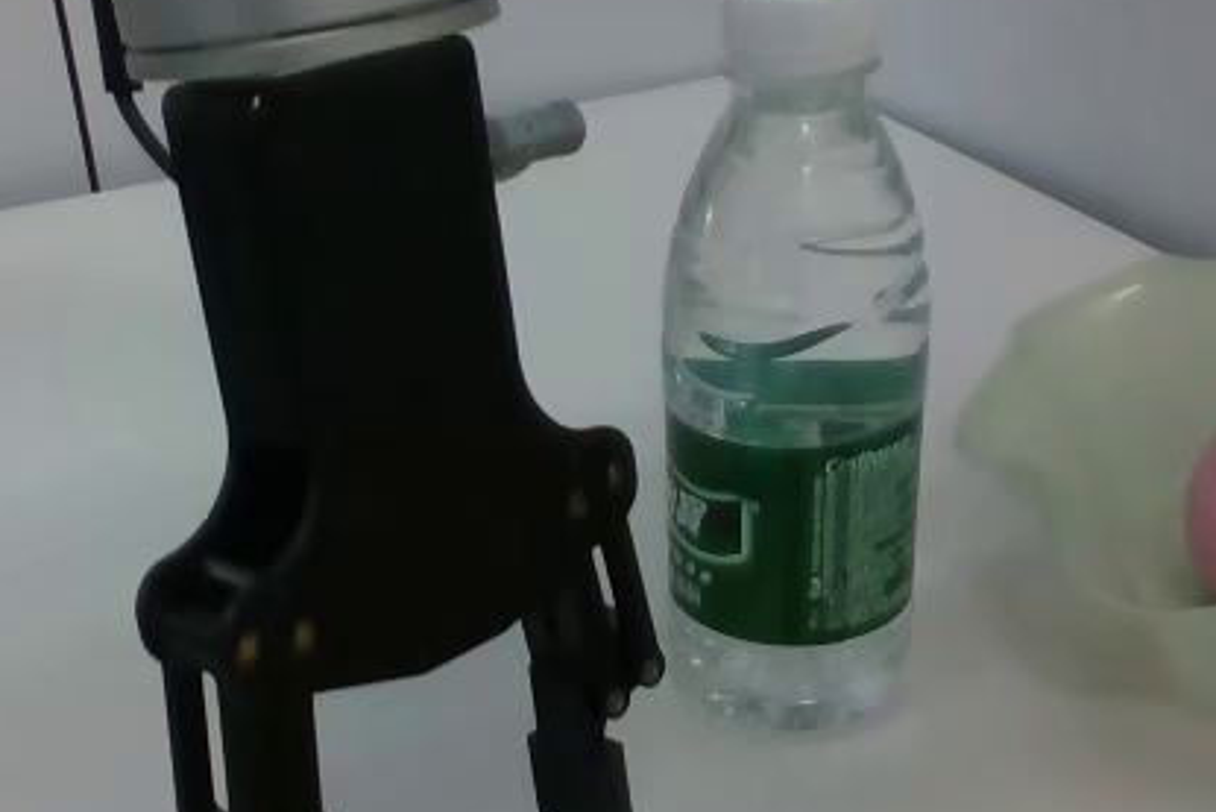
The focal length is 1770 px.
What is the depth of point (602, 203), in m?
0.768
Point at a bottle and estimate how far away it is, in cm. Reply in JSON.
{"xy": [795, 297], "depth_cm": 38.3}
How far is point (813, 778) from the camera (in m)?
0.420
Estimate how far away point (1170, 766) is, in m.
0.414
